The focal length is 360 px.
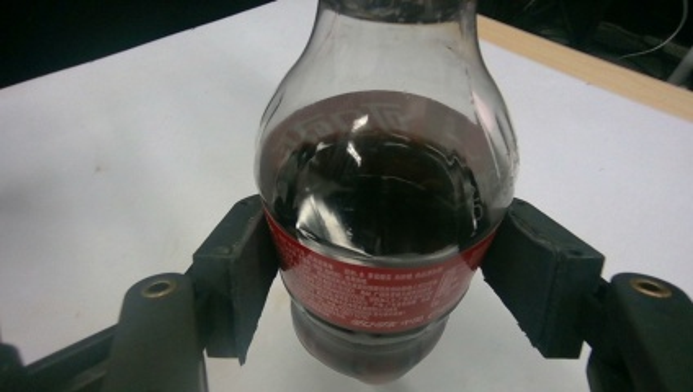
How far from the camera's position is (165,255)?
0.237m

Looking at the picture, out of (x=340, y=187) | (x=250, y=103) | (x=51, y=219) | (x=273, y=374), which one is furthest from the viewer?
(x=250, y=103)

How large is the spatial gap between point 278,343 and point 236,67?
32.0 cm

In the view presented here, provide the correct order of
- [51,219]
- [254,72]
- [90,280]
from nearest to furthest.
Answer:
1. [90,280]
2. [51,219]
3. [254,72]

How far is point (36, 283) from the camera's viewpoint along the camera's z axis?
0.225 metres

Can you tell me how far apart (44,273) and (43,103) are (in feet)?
0.746

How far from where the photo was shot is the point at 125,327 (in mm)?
56

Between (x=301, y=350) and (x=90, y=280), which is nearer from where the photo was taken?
(x=301, y=350)

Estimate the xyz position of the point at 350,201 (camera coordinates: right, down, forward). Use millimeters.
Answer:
(1, 1, 69)

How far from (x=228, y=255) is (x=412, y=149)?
4.2 centimetres

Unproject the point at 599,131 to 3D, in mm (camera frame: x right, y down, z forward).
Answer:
(220, -56, 306)

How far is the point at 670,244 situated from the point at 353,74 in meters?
0.271

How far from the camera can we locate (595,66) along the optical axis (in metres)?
0.376

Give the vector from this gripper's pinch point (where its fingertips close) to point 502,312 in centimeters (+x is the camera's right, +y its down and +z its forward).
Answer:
(8.2, 6.1, 9.2)

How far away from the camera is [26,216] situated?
26.3cm

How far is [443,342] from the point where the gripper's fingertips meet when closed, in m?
0.119

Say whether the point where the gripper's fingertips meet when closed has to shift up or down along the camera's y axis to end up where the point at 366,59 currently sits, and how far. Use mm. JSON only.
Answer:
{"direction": "up", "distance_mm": 32}

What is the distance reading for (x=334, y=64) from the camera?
0.230 feet

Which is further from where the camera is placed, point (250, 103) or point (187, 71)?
point (187, 71)

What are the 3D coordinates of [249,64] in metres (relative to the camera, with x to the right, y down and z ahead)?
(-0.111, -0.150, 0.406)

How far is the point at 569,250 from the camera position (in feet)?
0.238

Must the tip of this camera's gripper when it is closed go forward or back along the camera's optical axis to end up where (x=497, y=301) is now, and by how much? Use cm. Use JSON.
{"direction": "forward", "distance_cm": 9.6}

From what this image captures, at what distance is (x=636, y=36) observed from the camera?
1437 millimetres

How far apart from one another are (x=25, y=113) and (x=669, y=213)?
0.562 metres

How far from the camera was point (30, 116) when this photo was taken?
0.346 meters

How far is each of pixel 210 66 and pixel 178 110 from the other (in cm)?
8.7

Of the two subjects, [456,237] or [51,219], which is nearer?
[456,237]
